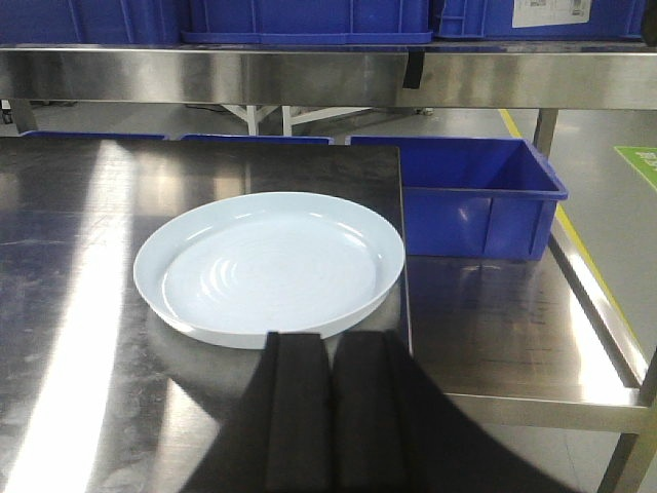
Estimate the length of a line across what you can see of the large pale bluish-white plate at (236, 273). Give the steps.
Actual size ≈ 17.6 cm
Opposite edges: (139, 290), (402, 246)
Size in the image = sqrt((402 - 139)^2 + (290 - 246)^2) = 267 px
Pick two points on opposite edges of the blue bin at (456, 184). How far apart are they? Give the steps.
Actual size ≈ 25.5 cm
Opposite edges: (455, 255), (457, 137)
Size in the image = sqrt((457 - 455)^2 + (255 - 137)^2) = 118 px
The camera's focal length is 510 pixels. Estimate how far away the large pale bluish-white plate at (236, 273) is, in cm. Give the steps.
Distance from the camera = focal length * actual size / size in the image = 510 * 17.6 / 267 = 33.6 cm
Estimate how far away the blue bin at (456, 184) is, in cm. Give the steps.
Distance from the camera = focal length * actual size / size in the image = 510 * 25.5 / 118 = 110.2 cm
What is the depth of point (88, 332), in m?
0.31
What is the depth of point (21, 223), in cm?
43.0
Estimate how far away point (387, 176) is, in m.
0.51
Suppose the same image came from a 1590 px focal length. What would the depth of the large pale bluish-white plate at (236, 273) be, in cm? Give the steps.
Distance from the camera = focal length * actual size / size in the image = 1590 * 17.6 / 267 = 104.8 cm
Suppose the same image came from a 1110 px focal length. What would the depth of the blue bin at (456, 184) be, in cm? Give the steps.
Distance from the camera = focal length * actual size / size in the image = 1110 * 25.5 / 118 = 239.9 cm
